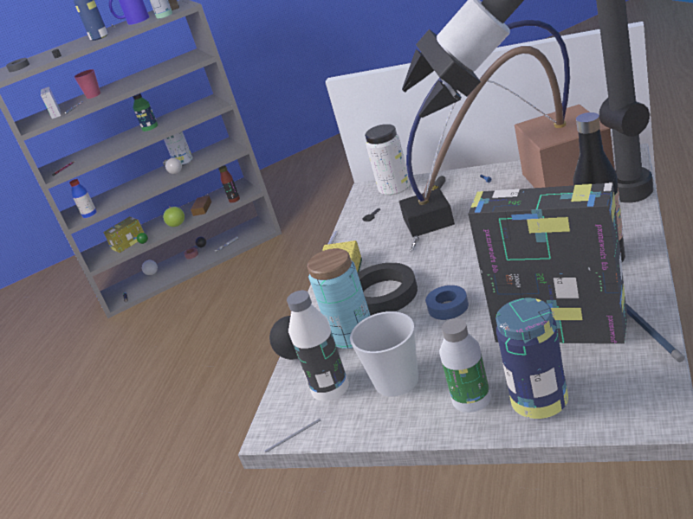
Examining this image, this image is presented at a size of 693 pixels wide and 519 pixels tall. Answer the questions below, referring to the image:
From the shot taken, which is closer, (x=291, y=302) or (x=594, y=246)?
(x=594, y=246)

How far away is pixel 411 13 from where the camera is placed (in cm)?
375.9

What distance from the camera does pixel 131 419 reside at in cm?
239.5

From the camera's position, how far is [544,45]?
1.474 metres

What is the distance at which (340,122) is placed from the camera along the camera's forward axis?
1645 mm

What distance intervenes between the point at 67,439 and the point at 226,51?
176.0 cm

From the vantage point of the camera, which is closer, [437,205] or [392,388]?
[392,388]

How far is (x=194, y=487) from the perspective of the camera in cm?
208.7

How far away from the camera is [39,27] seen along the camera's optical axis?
120.89 inches

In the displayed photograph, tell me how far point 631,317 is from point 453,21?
0.458 metres

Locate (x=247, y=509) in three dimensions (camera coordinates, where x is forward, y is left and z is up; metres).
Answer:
(1.977, 0.237, -0.598)

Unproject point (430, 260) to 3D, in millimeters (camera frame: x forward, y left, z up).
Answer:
(1355, -137, -2)

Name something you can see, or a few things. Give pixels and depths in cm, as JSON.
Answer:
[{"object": "box", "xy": [553, 257], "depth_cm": 102.6}]

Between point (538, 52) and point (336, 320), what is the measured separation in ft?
1.708

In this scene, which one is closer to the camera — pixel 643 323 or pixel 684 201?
pixel 643 323

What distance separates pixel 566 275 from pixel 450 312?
216 millimetres

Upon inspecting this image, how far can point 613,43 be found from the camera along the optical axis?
1218 mm

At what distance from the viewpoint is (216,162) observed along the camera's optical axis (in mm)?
2908
